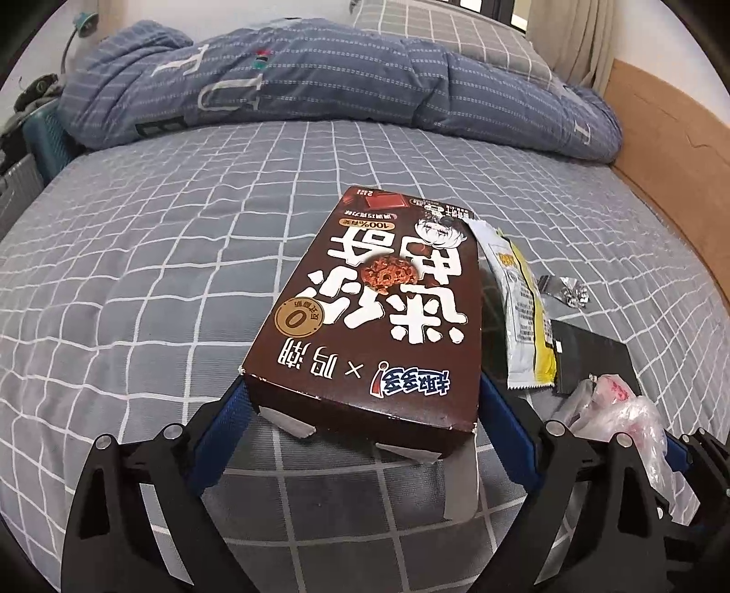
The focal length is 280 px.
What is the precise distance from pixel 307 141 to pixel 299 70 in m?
0.186

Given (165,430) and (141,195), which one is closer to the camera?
(165,430)

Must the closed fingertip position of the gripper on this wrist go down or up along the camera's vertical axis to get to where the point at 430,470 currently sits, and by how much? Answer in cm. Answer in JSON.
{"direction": "down", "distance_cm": 5.1}

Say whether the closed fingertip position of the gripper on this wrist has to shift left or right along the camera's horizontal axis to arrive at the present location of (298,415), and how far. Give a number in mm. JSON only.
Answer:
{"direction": "left", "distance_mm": 26}

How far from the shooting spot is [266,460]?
0.114 metres

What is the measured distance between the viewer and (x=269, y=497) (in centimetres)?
10.2

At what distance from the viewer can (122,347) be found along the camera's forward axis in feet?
0.436

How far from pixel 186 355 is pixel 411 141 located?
0.515m

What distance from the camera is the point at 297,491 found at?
0.107 m

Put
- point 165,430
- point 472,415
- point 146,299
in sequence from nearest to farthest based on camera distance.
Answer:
point 165,430 → point 472,415 → point 146,299

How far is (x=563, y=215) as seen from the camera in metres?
0.348

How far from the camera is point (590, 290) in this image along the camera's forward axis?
0.730ft

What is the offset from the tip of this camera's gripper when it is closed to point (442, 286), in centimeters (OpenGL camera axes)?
(3.9, 4.1, -0.1)

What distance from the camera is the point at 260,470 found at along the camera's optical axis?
11.0 centimetres

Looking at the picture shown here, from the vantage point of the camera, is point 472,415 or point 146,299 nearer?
point 472,415

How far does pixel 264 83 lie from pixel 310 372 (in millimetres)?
586

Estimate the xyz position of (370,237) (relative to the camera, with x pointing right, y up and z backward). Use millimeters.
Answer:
(5, 34, -151)

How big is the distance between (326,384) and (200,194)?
29.2cm

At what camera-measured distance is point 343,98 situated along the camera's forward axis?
0.461m

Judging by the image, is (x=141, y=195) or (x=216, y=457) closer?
(x=216, y=457)

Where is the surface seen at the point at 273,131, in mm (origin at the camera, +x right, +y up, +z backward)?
(-168, 321, -447)

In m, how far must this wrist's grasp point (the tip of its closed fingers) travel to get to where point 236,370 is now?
0.069

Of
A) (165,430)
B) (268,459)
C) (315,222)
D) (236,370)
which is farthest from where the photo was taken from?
(315,222)

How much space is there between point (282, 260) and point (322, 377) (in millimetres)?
128

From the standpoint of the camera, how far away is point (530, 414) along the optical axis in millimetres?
77

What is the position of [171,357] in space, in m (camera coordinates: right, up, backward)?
(-0.112, -0.034, -0.135)

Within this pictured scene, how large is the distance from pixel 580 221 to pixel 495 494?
0.436 m
